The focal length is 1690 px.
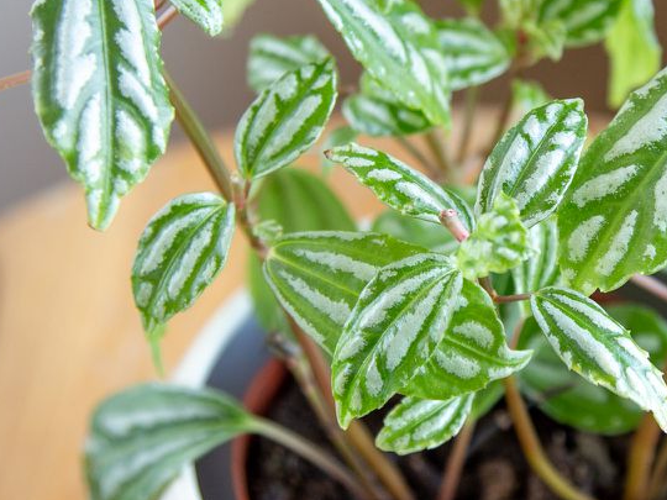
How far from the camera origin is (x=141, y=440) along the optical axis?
0.61 m

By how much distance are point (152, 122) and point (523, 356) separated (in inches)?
4.0

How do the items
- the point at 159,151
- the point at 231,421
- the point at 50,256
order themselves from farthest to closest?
the point at 50,256, the point at 231,421, the point at 159,151

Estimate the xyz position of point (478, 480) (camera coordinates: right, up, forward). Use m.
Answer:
(0.05, -0.09, 0.62)

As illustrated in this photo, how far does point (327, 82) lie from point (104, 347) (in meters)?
0.41

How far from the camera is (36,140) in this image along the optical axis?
135 centimetres

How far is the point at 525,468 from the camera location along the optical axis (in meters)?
0.62

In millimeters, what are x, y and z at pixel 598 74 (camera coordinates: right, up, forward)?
(250, 166, 1579)

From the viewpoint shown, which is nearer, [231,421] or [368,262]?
[368,262]

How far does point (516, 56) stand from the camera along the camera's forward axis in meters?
0.57

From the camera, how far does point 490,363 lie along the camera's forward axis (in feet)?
1.33

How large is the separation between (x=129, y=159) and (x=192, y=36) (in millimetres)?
964

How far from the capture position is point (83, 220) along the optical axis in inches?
36.7

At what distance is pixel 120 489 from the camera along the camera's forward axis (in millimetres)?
608

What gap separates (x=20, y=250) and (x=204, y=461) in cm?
32

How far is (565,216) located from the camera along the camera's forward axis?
42cm

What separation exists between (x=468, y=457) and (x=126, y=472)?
127mm

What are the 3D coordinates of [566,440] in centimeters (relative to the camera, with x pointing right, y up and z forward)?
(9, -7, 64)

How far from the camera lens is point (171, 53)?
52.3 inches

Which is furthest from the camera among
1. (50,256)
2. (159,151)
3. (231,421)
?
(50,256)

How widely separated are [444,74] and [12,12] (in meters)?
0.82

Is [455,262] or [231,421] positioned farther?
[231,421]
